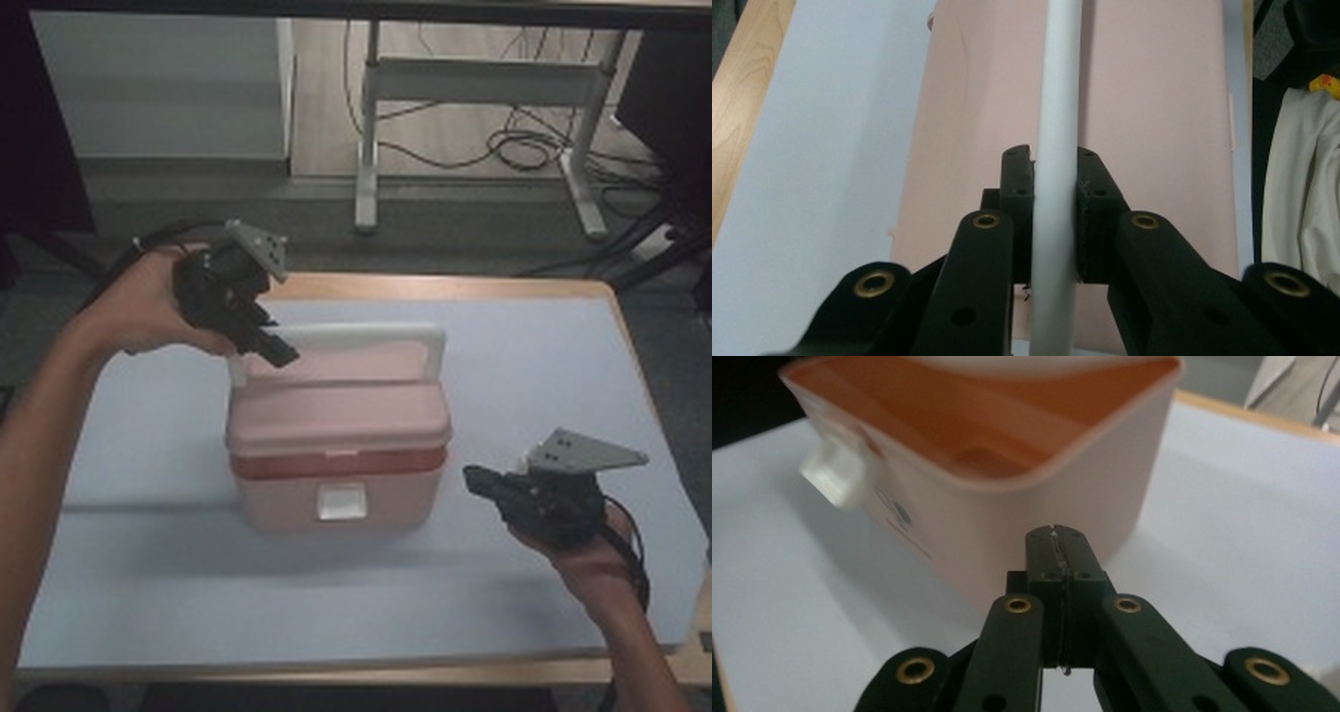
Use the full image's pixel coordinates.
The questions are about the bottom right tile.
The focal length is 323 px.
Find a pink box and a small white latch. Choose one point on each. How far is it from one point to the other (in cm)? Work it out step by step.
Pink box: at (1023, 495), depth ≈ 11.7 cm
Small white latch: at (837, 471), depth ≈ 16.6 cm
Gap in the image plane ≈ 9.9 cm
Depth gap = 16.6 − 11.7 = 4.9 cm
Distance = √(gap in the image plane² + depth gap²) = √(9.9² + 4.9²) = 11.0 cm
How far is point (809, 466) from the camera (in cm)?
17.6
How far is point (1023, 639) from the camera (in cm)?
6.1
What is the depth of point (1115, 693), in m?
0.066
